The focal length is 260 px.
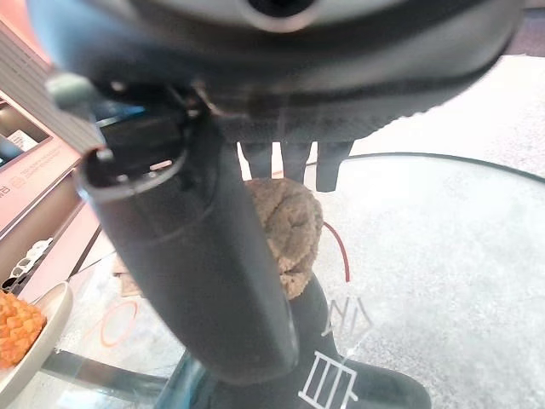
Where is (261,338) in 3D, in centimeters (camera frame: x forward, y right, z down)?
(8.4, -0.3, 4.1)

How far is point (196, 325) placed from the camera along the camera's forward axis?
0.246 ft

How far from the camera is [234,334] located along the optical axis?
7.9 centimetres

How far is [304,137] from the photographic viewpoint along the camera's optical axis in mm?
63

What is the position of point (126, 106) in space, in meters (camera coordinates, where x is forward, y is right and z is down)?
(0.054, -0.030, -0.022)

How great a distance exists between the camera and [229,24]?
41 millimetres

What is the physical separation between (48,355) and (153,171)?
40.7 cm

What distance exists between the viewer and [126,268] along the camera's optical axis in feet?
0.214

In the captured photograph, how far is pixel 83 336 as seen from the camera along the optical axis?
1.002ft

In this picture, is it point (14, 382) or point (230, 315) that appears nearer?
point (230, 315)

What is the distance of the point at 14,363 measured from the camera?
318 millimetres

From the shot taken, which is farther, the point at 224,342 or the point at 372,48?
the point at 224,342

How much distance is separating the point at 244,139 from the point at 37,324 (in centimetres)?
45.5

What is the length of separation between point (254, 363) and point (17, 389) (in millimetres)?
355

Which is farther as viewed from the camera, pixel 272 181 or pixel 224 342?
pixel 272 181

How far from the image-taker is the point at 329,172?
0.376 ft

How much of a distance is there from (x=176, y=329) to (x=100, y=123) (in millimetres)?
58
